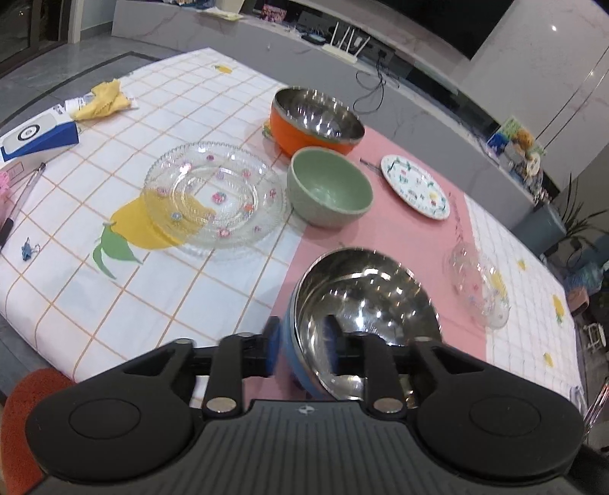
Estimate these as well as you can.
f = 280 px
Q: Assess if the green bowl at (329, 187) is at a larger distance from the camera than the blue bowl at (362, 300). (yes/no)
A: yes
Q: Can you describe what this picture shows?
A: A black gripper is held over a table with a checked, lemon-patterned tablecloth, on which several bowls and plates are set out on and around a pink strip.
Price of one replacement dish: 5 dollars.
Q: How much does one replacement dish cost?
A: One replacement dish costs 5 dollars.
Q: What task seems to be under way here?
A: The gripper seems to be handling or arranging dishes on a table.
